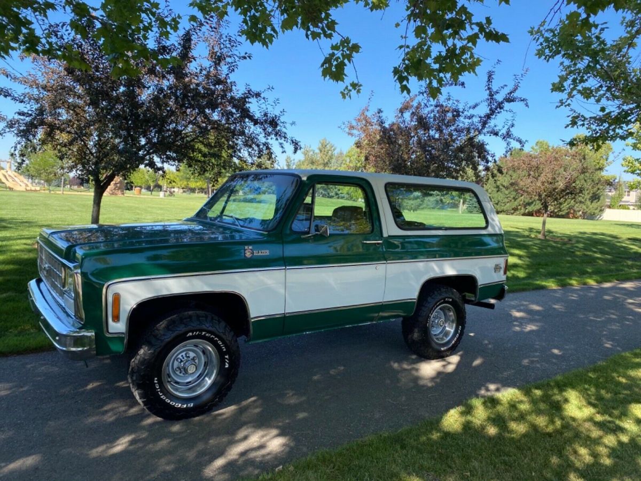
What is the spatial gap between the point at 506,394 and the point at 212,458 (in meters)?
2.72

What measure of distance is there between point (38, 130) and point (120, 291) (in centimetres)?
553

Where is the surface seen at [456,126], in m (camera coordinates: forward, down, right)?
(11.66, -3.06, 3.68)

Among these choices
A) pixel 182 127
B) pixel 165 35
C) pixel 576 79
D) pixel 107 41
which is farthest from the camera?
pixel 576 79

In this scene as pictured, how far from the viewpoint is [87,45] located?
6.54 m

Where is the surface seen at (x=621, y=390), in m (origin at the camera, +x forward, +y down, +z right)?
(4.23, 1.47, 2.94)

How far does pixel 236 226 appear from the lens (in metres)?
4.19

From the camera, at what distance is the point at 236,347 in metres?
3.60

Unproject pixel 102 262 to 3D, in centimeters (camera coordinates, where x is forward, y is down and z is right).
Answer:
(302, 15, -152)

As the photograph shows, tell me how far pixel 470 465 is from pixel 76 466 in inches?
102

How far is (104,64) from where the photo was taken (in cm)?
662

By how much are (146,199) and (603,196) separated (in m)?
53.7

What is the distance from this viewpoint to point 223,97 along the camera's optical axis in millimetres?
7449

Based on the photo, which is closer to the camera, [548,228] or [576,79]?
[576,79]

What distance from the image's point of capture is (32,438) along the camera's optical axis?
3.02 m

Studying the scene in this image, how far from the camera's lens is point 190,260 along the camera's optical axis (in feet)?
10.9

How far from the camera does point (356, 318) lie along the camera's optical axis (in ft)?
14.1

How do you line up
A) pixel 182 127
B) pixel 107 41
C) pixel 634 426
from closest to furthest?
pixel 634 426 < pixel 107 41 < pixel 182 127

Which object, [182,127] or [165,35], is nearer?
[165,35]

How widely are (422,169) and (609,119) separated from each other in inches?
205

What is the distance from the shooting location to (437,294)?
4.89m

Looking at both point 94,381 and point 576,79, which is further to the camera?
point 576,79

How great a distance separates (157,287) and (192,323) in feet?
1.30
